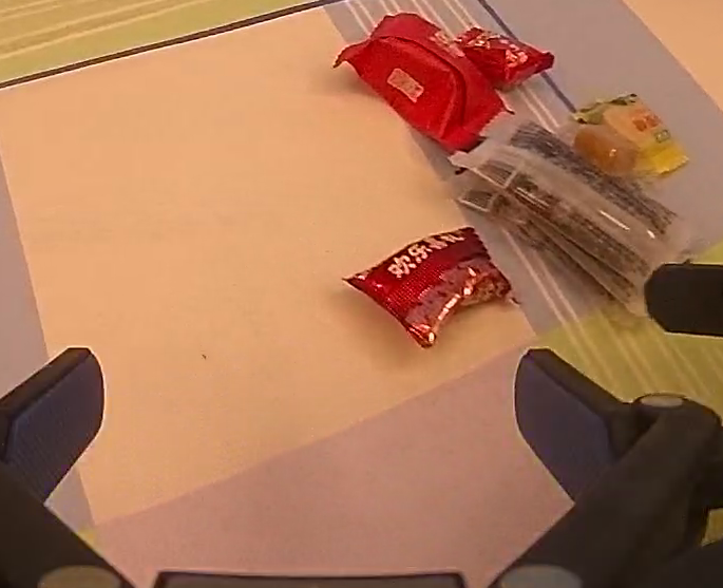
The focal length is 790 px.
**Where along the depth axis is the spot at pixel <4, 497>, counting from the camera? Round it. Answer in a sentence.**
From the viewpoint of this photo, the spot at pixel <4, 497> is 0.07 meters away.

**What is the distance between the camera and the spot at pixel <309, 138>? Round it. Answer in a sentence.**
The spot at pixel <309, 138> has a depth from the camera of 0.28 meters.

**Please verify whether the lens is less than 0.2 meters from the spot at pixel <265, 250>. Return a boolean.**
false

